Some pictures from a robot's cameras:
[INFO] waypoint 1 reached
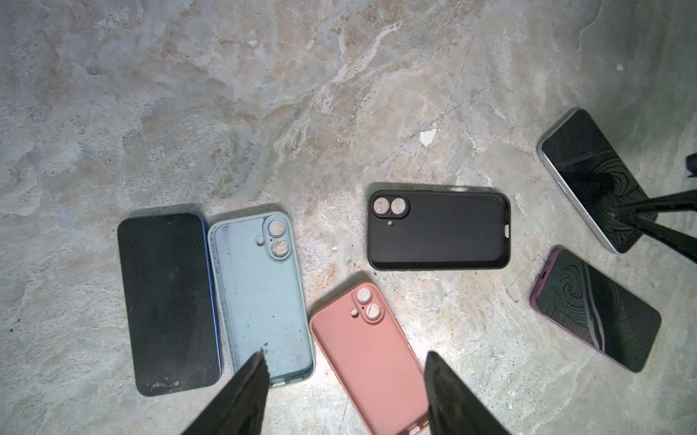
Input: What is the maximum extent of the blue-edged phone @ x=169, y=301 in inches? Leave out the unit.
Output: 5.8
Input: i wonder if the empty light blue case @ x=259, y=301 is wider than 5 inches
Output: no
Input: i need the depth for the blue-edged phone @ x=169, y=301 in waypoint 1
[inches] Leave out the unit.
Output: 8.4
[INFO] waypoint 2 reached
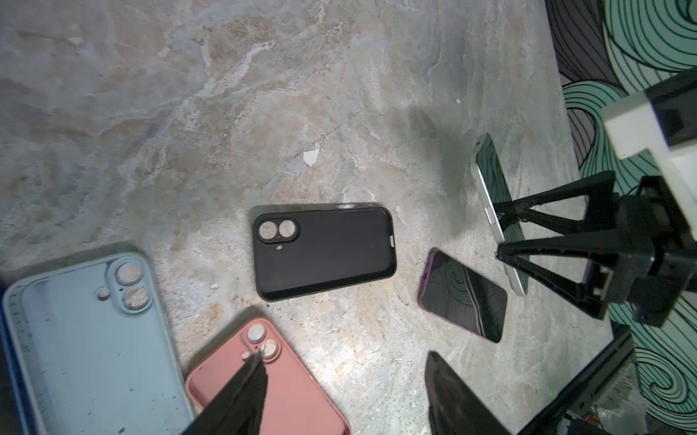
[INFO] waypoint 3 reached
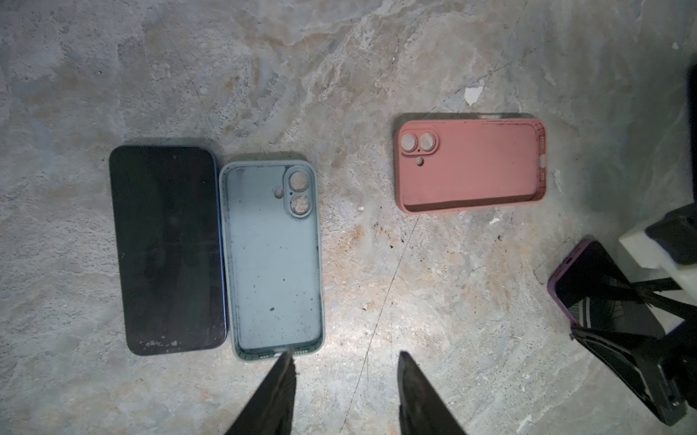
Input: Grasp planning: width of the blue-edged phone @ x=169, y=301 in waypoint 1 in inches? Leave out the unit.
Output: 2.9
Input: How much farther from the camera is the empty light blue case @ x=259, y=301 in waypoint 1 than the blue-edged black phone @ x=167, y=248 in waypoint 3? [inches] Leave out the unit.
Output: 1.8
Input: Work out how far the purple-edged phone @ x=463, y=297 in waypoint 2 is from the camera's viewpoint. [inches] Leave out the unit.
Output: 12.4
